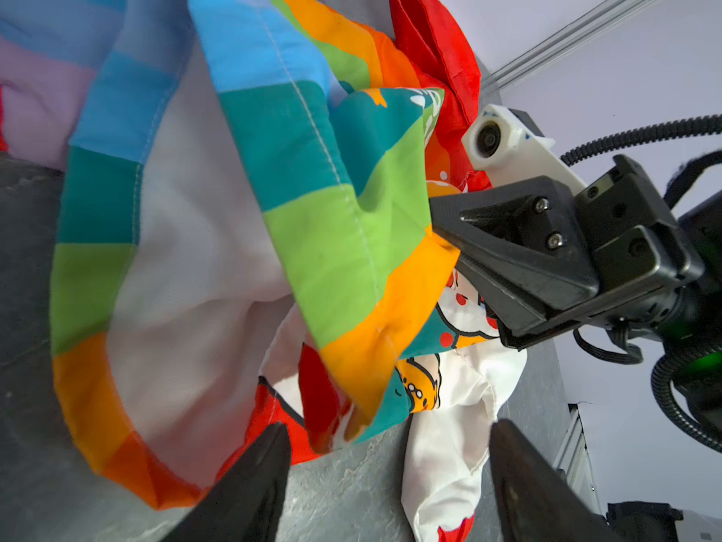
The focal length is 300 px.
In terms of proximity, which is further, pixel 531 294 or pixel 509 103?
pixel 509 103

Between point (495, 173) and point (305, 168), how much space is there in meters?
0.142

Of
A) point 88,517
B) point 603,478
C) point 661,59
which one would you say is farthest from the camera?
point 603,478

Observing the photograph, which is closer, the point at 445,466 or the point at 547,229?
the point at 547,229

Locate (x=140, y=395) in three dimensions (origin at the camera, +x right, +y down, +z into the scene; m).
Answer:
(-0.085, 0.045, 0.125)

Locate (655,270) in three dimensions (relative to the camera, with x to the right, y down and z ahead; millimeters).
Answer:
(113, 0, 107)

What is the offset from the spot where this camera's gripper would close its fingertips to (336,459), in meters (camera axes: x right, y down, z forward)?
(-0.020, 0.057, 0.093)

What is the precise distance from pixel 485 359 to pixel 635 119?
24.15 inches

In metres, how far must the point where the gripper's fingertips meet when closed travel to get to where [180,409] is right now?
0.089

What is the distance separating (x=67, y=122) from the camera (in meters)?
0.124

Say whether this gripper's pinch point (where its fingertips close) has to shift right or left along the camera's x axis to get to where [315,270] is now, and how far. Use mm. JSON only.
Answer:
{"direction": "left", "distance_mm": 18}

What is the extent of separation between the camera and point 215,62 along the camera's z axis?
0.083 m

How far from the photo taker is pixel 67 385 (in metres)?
0.109

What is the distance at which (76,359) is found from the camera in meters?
0.112

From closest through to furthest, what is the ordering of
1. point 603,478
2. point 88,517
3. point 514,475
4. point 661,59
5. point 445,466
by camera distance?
point 514,475
point 88,517
point 445,466
point 661,59
point 603,478

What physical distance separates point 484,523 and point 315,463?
21.7cm

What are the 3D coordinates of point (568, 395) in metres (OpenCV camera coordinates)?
(0.450, 0.251, 0.626)

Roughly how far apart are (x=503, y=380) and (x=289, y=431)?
191mm

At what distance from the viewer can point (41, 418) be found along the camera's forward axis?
112mm

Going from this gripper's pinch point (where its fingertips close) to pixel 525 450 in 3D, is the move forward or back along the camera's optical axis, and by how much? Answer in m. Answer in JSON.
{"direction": "back", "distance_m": 0.017}

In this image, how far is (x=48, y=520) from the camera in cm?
10.9

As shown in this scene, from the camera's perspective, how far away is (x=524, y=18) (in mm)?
559

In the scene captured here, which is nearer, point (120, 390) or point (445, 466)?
point (120, 390)

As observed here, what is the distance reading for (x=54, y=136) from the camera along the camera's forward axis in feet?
0.405

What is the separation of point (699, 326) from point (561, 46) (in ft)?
2.255

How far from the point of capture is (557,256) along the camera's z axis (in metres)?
0.126

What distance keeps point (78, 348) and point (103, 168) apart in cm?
6.2
